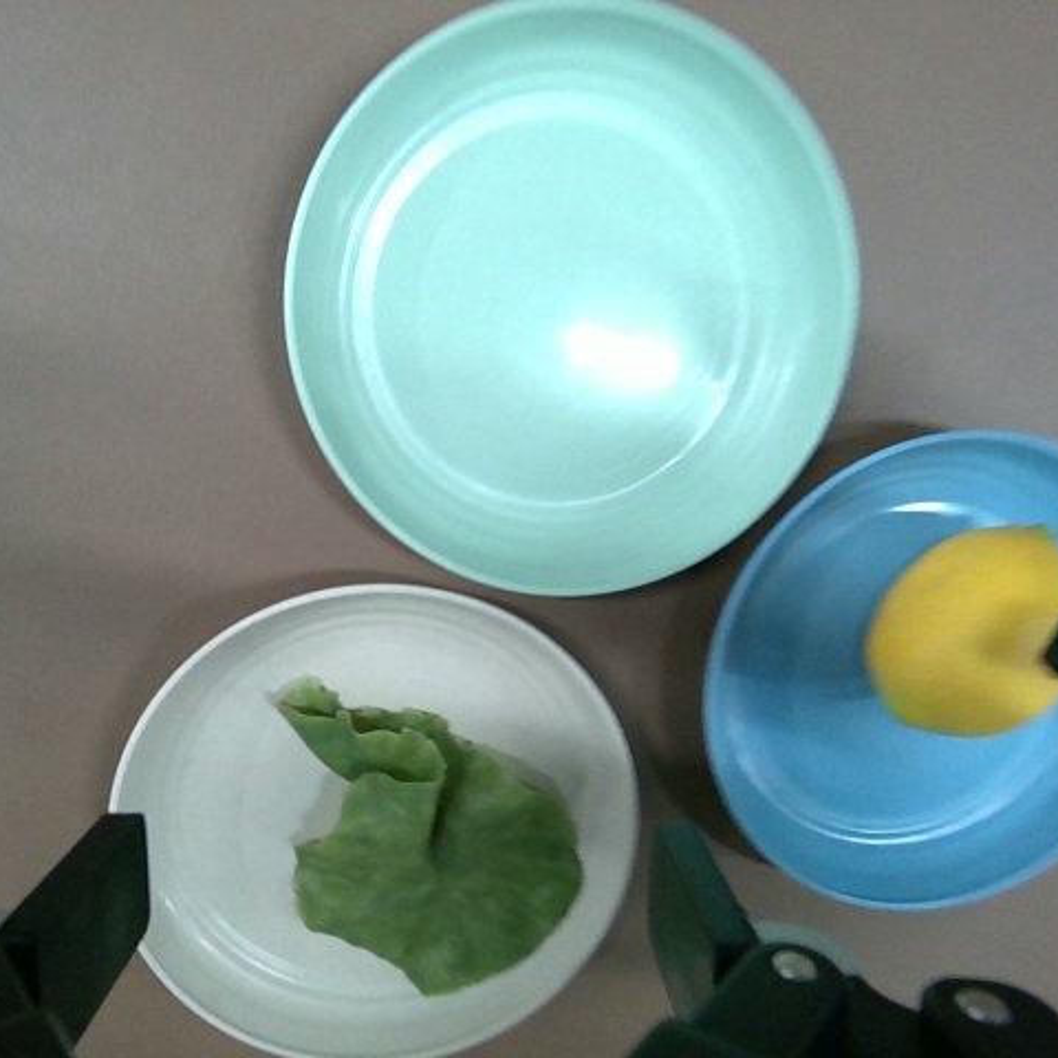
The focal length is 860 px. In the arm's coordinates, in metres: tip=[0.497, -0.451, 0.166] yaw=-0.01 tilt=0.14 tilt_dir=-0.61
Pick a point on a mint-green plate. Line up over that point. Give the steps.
Mint-green plate: at (569, 287)
Going straight down, the gripper lands at: (377, 636)
Error right in the image ≈ 0.074 m
Error up in the image ≈ 0.125 m
Image right, in the arm's axes = (cos(yaw), sin(yaw)) = (cos(-0.01), sin(-0.01)) = (1.000, -0.010)
Image up, in the arm's axes = (-sin(yaw), cos(yaw)) = (0.010, 1.000)
Move = error right * image right + error up * image up = 0.074 * (1.000, -0.010) + 0.125 * (0.010, 1.000) = (0.075, 0.124) m
Target = tip + move = (0.497, -0.451) + (0.075, 0.124) = (0.572, -0.327) m
Length of the move = sqrt(0.075^2 + 0.124^2) = 0.145 m
Lined up before moving (within 0.02 m)? 0.145 >= 0.02, so no
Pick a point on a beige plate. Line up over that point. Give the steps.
Beige plate: at (217, 772)
Going straight down, the gripper lands at: (377, 636)
Error right in the image ≈ -0.062 m
Error up in the image ≈ -0.053 m
Image right, in the arm's axes = (cos(yaw), sin(yaw)) = (cos(-0.01), sin(-0.01)) = (1.000, -0.010)
Image up, in the arm's axes = (-sin(yaw), cos(yaw)) = (0.010, 1.000)
Move = error right * image right + error up * image up = -0.062 * (1.000, -0.010) + (-0.053) * (0.010, 1.000) = (-0.063, -0.052) m
Target = tip + move = (0.497, -0.451) + (-0.063, -0.052) = (0.434, -0.503) m
Length of the move = sqrt((-0.063)^2 + (-0.052)^2) = 0.082 m
Lined up before moving (within 0.02 m)? 0.082 >= 0.02, so no
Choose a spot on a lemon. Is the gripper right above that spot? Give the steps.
Lemon: at (966, 629)
Going straight down, the gripper lands at: (377, 636)
Error right in the image ≈ 0.186 m
Error up in the image ≈ 0.011 m
Image right, in the arm's axes = (cos(yaw), sin(yaw)) = (cos(-0.01), sin(-0.01)) = (1.000, -0.010)
Image up, in the arm's axes = (-sin(yaw), cos(yaw)) = (0.010, 1.000)
Move = error right * image right + error up * image up = 0.186 * (1.000, -0.010) + 0.011 * (0.010, 1.000) = (0.186, 0.009) m
Target = tip + move = (0.497, -0.451) + (0.186, 0.009) = (0.683, -0.442) m
Length of the move = sqrt(0.186^2 + 0.009^2) = 0.186 m
Lined up (within 0.02 m)? 0.186 >= 0.02, so no
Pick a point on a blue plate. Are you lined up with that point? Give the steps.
Blue plate: at (823, 728)
Going straight down, the gripper lands at: (377, 636)
Error right in the image ≈ 0.177 m
Error up in the image ≈ -0.047 m
Image right, in the arm's axes = (cos(yaw), sin(yaw)) = (cos(-0.01), sin(-0.01)) = (1.000, -0.010)
Image up, in the arm's axes = (-sin(yaw), cos(yaw)) = (0.010, 1.000)
Move = error right * image right + error up * image up = 0.177 * (1.000, -0.010) + (-0.047) * (0.010, 1.000) = (0.177, -0.049) m
Target = tip + move = (0.497, -0.451) + (0.177, -0.049) = (0.674, -0.500) m
Length of the move = sqrt(0.177^2 + (-0.049)^2) = 0.184 m
Lined up (within 0.02 m)? 0.184 >= 0.02, so no
